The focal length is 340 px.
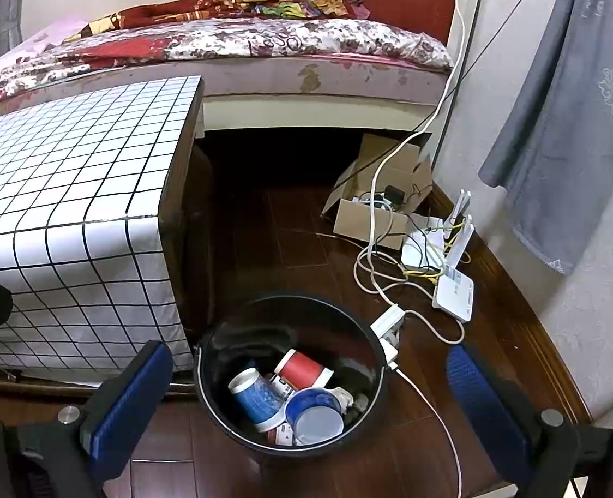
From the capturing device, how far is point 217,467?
1.588 ft

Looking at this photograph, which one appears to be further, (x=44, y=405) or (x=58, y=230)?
(x=44, y=405)

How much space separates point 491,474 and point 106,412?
2.351ft

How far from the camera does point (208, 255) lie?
2.427 ft

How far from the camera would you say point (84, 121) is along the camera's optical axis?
46.0 cm

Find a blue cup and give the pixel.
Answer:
(253, 397)

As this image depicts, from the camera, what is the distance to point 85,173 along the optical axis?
0.328 meters

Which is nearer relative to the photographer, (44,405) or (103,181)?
(103,181)

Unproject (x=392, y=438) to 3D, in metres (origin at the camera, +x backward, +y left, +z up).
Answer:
(-0.552, -0.164, -0.361)

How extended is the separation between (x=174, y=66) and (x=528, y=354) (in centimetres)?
112.8

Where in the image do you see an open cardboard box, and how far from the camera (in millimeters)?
(354, 222), 914 millimeters

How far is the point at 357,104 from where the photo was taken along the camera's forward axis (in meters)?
0.871

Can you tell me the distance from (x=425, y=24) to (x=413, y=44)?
24.2cm

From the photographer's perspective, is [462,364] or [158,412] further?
[158,412]

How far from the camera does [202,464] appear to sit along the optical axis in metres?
0.483

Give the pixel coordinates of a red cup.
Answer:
(302, 370)

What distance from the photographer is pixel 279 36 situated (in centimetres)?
71.8

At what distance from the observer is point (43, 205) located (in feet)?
0.913

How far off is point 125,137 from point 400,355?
667 millimetres

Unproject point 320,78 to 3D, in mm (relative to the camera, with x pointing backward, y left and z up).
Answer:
(-792, -36, 443)
